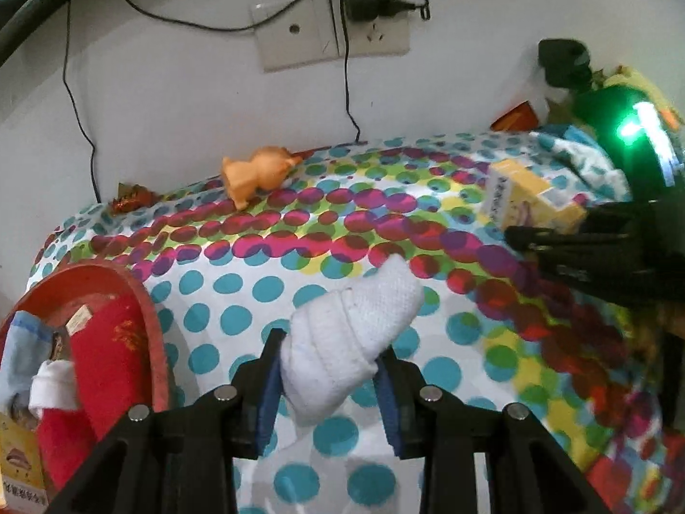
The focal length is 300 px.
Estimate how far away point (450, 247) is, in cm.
22.1
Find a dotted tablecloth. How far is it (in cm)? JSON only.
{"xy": [235, 290], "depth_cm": 22.1}
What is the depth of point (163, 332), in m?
0.202
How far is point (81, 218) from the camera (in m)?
0.315
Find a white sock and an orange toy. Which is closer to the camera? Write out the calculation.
White sock: pixel (349, 335), depth ≈ 9.4 cm
Orange toy: pixel (257, 176), depth ≈ 28.2 cm
Compare the depths: 9.4 < 28.2
Answer: white sock
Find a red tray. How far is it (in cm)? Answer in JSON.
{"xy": [154, 335], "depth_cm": 15.5}
